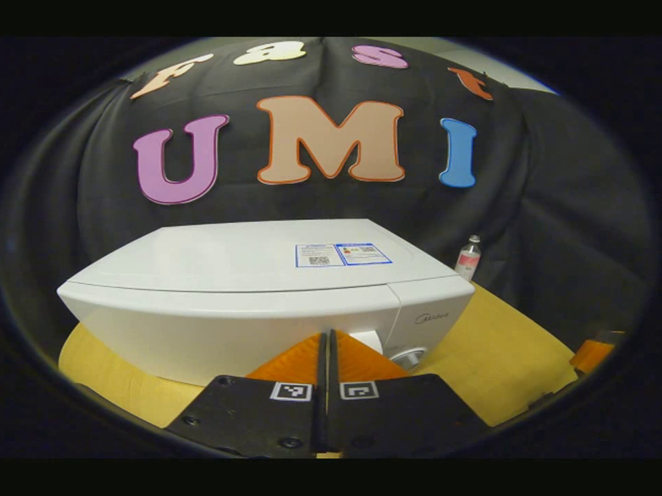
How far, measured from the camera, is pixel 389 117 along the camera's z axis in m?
0.46

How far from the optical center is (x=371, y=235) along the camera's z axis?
0.26m

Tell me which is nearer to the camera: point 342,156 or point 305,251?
point 305,251

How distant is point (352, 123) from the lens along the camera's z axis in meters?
0.45

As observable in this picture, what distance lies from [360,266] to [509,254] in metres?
0.69

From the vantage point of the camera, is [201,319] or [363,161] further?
[363,161]

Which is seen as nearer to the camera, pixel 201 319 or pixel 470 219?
pixel 201 319

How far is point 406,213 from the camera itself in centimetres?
56.0

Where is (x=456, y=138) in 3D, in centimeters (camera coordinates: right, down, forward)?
(34.5, -34.0, 46.2)

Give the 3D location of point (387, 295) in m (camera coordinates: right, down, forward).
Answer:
(0.038, 0.036, 0.140)

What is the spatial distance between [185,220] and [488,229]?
33.02 inches

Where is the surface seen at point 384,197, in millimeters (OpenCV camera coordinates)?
(137, -147, 537)

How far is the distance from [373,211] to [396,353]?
0.44 meters

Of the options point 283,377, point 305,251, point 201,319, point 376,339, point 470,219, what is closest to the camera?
point 283,377

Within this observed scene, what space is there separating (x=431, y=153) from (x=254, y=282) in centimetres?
55.8

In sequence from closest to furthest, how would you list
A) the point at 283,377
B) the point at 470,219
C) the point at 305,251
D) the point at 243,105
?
the point at 283,377, the point at 305,251, the point at 243,105, the point at 470,219

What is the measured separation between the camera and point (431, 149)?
48.4 cm

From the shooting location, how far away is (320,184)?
0.50 metres

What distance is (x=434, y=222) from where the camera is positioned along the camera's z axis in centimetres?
55.8

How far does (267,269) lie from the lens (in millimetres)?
170

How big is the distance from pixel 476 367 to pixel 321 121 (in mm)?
671

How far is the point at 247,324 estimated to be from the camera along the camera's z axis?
12.0 centimetres

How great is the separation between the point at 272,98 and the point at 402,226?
508 millimetres
